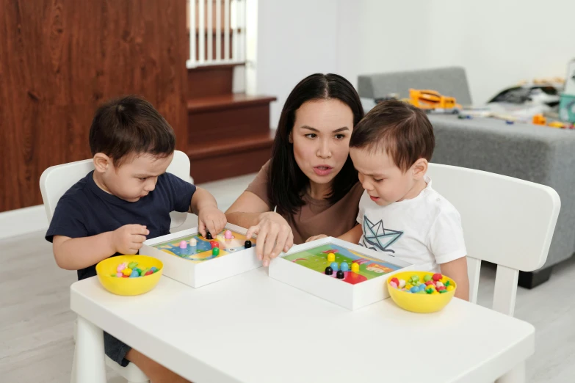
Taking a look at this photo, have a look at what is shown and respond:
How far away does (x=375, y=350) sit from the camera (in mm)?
866

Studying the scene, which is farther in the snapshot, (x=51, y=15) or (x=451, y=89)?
(x=451, y=89)

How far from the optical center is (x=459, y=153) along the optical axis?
275 centimetres

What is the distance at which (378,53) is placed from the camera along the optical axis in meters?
5.31

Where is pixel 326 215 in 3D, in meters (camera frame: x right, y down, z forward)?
(0.09, 0.06, 1.56)

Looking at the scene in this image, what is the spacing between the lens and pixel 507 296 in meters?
1.25

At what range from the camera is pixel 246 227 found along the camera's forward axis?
4.92ft

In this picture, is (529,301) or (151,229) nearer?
(151,229)

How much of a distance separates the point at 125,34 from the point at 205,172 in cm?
102

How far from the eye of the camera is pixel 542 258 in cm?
122

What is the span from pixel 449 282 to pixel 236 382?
0.40m

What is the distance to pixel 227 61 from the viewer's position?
4668 mm

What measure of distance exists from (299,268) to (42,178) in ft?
2.09

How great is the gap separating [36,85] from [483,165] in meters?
2.07

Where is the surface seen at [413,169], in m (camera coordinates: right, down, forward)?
(0.25, -0.04, 1.29)

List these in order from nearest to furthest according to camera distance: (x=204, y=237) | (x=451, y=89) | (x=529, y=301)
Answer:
(x=204, y=237), (x=529, y=301), (x=451, y=89)

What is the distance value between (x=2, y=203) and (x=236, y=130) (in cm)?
172

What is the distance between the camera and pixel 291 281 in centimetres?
109

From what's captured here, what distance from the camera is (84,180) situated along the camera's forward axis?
1423 mm

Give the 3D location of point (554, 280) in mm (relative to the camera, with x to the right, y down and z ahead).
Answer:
(1110, 371, 2742)

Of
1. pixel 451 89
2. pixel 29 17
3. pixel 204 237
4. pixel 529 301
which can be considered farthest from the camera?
pixel 451 89

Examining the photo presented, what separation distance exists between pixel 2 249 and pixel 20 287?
50 cm

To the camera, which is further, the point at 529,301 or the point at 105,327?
the point at 529,301
